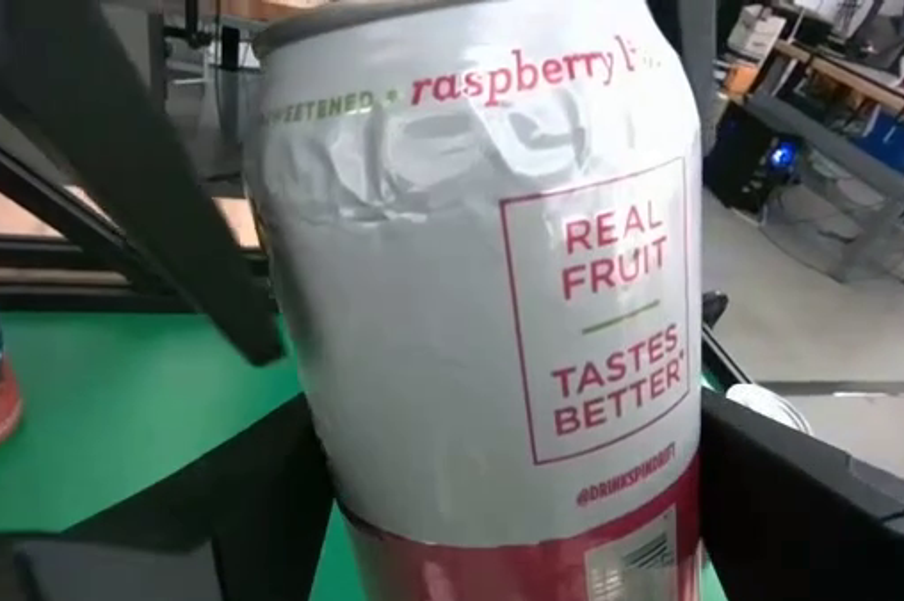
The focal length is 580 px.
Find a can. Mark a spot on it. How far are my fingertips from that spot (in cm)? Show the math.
Where the fingertips would meet: at (520, 416), depth ~ 10.9 cm
Can: at (486, 304), depth ~ 6.4 cm
Ahead = object depth - fingertip depth = 6.4 - 10.9 = -4.5 cm
Right of the fingertips ~ -0.8 cm
Down from the fingertips ~ -2.0 cm
Total distance = sqrt(ahead**2 + right**2 + down**2) = sqrt((-4.5)**2 + (-0.8)**2 + (-2.0)**2) = 5.0 cm
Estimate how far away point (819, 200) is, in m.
3.158
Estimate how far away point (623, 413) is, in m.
0.072
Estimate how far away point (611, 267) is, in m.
0.066
